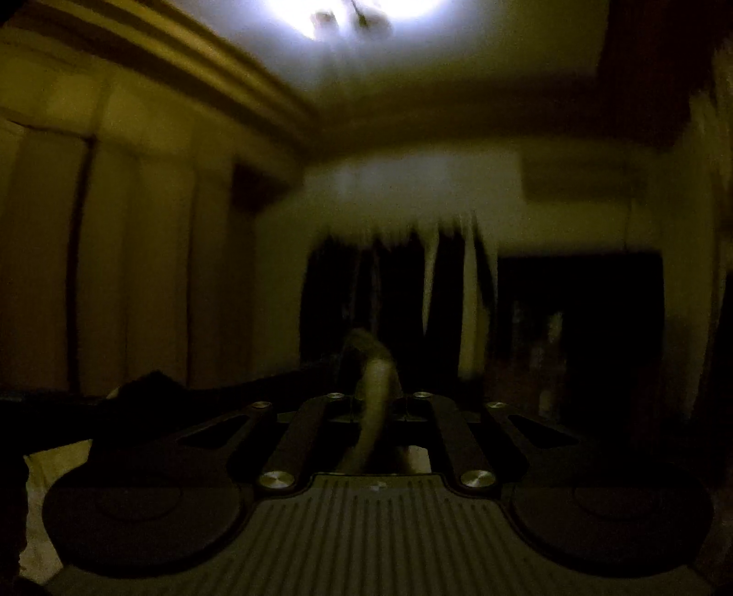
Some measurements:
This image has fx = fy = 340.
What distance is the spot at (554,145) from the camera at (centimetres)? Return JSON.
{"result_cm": 204}

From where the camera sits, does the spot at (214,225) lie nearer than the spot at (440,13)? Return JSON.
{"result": false}

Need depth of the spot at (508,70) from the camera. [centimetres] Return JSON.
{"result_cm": 176}

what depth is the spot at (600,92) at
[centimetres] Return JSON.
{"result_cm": 168}

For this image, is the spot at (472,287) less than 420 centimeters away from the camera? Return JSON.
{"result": true}

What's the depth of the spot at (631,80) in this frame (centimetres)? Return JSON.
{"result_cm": 129}

